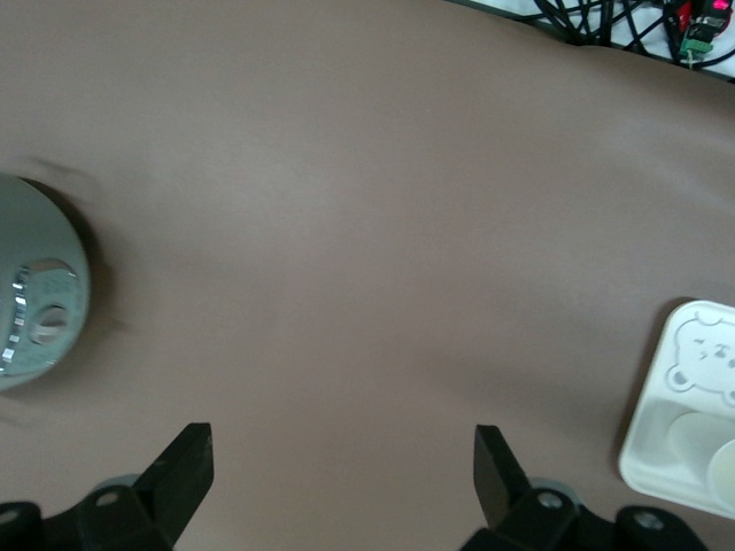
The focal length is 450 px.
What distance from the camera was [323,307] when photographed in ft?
1.662

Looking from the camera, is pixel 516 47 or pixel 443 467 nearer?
pixel 516 47

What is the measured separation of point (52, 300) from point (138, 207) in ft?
0.446

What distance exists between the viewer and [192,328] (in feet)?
1.707

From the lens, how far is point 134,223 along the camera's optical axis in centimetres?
51.4

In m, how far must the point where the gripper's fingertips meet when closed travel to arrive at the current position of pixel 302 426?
0.379

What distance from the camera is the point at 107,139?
1.666 ft

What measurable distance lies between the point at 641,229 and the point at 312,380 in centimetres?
39.9

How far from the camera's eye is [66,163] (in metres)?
0.514

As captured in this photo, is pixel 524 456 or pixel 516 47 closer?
pixel 516 47

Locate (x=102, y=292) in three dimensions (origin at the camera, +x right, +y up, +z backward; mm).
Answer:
(-318, -14, -524)

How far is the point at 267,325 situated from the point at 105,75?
0.339 metres

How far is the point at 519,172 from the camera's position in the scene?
47.9 cm

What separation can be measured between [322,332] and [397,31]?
34.0 cm

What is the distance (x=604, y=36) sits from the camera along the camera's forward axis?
1.528ft

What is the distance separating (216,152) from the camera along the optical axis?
500mm

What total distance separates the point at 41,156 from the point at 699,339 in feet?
2.526

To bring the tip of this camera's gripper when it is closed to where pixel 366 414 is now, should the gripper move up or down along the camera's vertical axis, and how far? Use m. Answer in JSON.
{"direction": "down", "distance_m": 0.093}

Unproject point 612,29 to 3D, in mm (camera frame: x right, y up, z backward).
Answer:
(257, 267, -469)

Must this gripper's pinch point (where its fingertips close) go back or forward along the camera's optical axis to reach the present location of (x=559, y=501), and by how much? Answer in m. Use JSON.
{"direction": "back", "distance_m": 0.062}

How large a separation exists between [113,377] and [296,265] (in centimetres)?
26.5

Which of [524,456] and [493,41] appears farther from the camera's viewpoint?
[524,456]

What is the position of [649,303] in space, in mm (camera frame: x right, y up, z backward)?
(303, -25, -481)

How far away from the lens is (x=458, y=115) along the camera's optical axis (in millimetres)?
479

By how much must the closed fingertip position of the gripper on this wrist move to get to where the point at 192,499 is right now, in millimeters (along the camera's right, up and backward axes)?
(-44, -5, 30)
